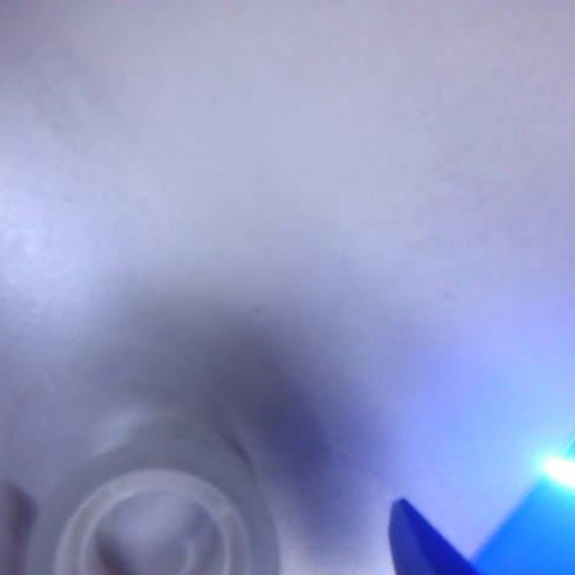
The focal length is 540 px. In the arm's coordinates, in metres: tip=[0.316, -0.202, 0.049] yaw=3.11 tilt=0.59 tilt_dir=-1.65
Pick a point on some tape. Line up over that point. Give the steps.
Tape: pixel (155, 524)
Where the gripper would land: (187, 472)
Offset right in the image ≈ -0.007 m
Offset up in the image ≈ -0.011 m
Image right, in the arm's axes = (cos(yaw), sin(yaw)) = (cos(3.11), sin(3.11)) = (-1.000, 0.032)
Image up, in the arm's axes = (-sin(yaw), cos(yaw)) = (-0.032, -1.000)
Move = offset right · image right + offset up · image up = -0.007 · (-1.000, 0.032) + (-0.011) · (-0.032, -1.000) = (0.007, 0.011) m
Target = tip + move = (0.316, -0.202) + (0.007, 0.011) = (0.323, -0.191) m
Distance to move = √(0.007² + 0.011²) = 0.013 m
Lined up before moving (within 0.02 m)? 0.013 < 0.02, so yes
